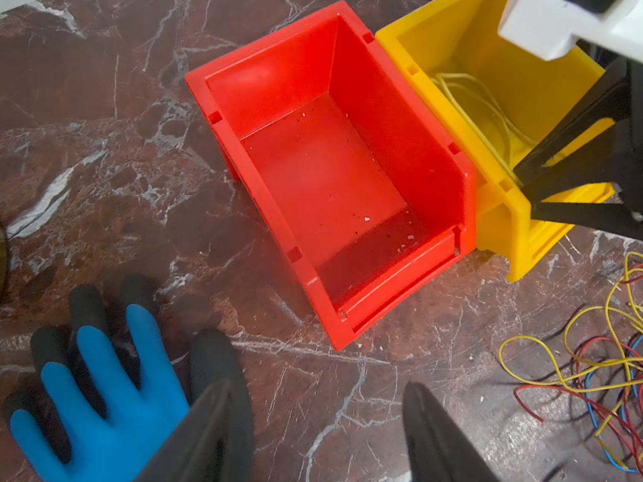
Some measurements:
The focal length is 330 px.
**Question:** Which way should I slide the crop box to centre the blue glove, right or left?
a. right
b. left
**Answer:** b. left

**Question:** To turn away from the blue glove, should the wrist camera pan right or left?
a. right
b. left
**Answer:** a. right

